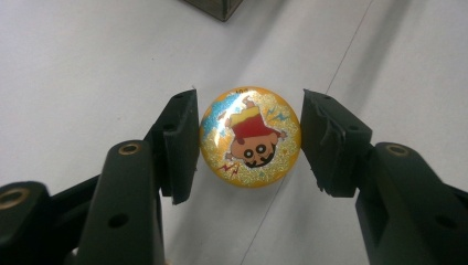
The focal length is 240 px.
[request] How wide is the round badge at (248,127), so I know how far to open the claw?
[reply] 40 millimetres
